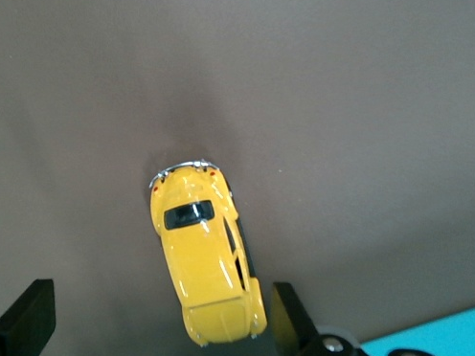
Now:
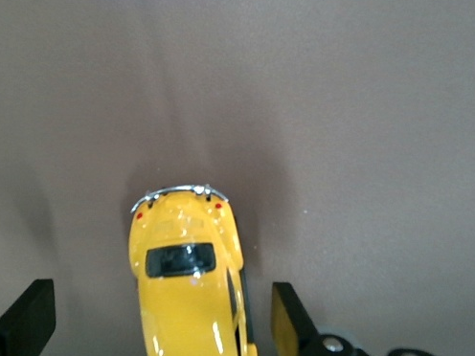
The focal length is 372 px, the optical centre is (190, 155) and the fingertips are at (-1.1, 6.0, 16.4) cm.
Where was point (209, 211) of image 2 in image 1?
[206, 178]
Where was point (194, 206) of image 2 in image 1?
[195, 176]
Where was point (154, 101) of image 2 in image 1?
[155, 103]
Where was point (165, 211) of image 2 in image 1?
[174, 183]
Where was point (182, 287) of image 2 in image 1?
[192, 234]
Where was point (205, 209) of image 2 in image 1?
[203, 177]
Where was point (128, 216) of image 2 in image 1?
[148, 191]
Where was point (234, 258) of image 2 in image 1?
[229, 211]
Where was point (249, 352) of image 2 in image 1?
[252, 283]
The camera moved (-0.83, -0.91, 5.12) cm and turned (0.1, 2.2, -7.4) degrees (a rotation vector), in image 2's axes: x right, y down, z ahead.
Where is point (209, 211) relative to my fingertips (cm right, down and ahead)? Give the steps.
In image 1: (206, 178)
Lens distortion: small
Corrected for the turn = (206, 178) rotated by (-0.1, -2.2, 7.4) degrees = (189, 180)
Parallax in y = 180 - 211 = -31 px
Pixels from centre = 180 - 155 = 25 px
Depth = (focal length * move down - pixels from centre * move ahead) / parallax = (372 * (-0.91) - 25 * 5.12) / (-31) = (-338.52 - 128) / (-31) = -466.52 / (-31) = 15.0 cm
Right of the camera = (x - centre x) * depth / focal length = (209 - 190) * 15.0 / 372 = 0.8 cm
Down from the camera = (y - centre y) * depth / focal length = (211 - 155) * 15.0 / 372 = 2.3 cm
Offset = (right, down, depth) - fingertips = (0.8, 2.3, 15.0) - (-1.1, 6.0, 16.4) = (1.9, -3.7, -1.4) cm
If I closed now, would that point be between the fingertips? no
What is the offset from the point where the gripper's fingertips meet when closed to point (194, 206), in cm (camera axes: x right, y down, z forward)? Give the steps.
In image 1: (195, 176)
Lens distortion: small
Corrected for the turn = (195, 176) rotated by (-0.1, -2.2, 7.4) degrees = (178, 176)
Parallax in y = 176 - 206 = -30 px
Pixels from centre = 176 - 155 = 21 px
Depth = (focal length * move down - pixels from centre * move ahead) / parallax = (372 * (-0.91) - 21 * 5.12) / (-30) = (-338.52 - 107.52) / (-30) = -446.04 / (-30) = 14.9 cm
Right of the camera = (x - centre x) * depth / focal length = (194 - 190) * 14.9 / 372 = 0.2 cm
Down from the camera = (y - centre y) * depth / focal length = (206 - 155) * 14.9 / 372 = 2.0 cm
Offset = (right, down, depth) - fingertips = (0.2, 2.0, 14.9) - (-1.1, 6.0, 16.4) = (1.3, -4.0, -1.5) cm
If I closed now, would that point be between the fingertips? no
